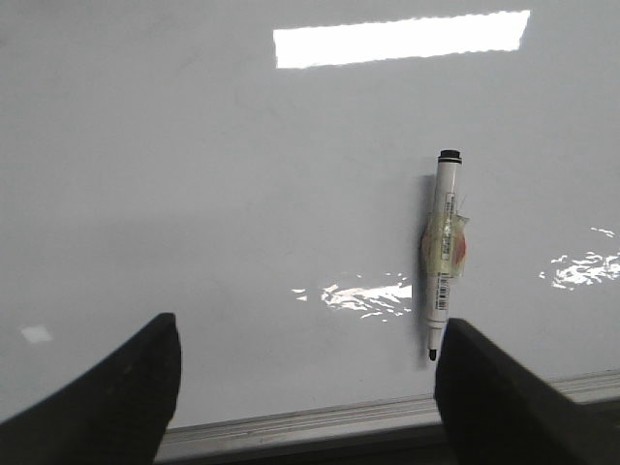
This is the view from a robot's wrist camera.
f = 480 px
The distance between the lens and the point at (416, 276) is 0.333 m.
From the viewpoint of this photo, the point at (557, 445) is 0.067 m away.
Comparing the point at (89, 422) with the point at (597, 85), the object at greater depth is the point at (597, 85).
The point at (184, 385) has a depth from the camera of 0.311 m.
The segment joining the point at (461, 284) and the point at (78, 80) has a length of 0.296 m.
